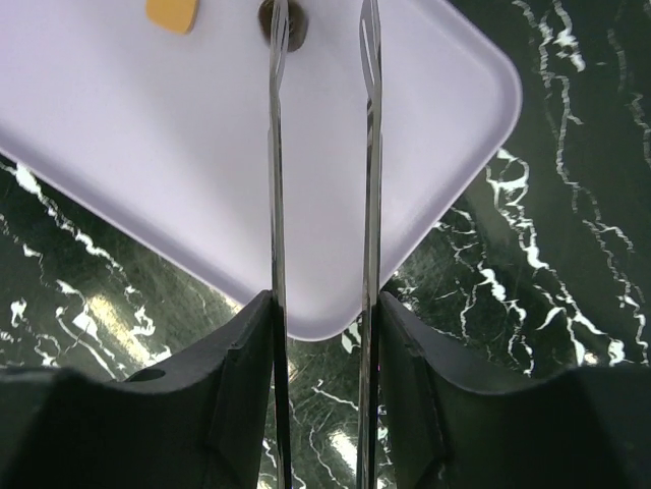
Work out how far the point at (607, 218) is from the camera's viewpoint.
Answer: roughly 0.271 m
What's the distance from my viewpoint to the point at (430, 49)?
Answer: roughly 0.233 m
When you look at this picture and think about how far things are from the camera, which would you say is nearer, the point at (477, 194) or the point at (304, 35)?
Answer: the point at (304, 35)
Camera distance of the point at (327, 380)?
Answer: roughly 0.308 m
How far apart are the point at (607, 218) and the point at (430, 49) in real space, point to point?
Answer: roughly 0.168 m
What's the length of the vector from the point at (477, 194) to the point at (309, 188)?
Answer: roughly 0.111 m
Distance of the point at (309, 188) from the lens?
Answer: roughly 0.258 m
Length of the straight line joining the point at (550, 89) and the point at (327, 380)?
Answer: roughly 0.252 m
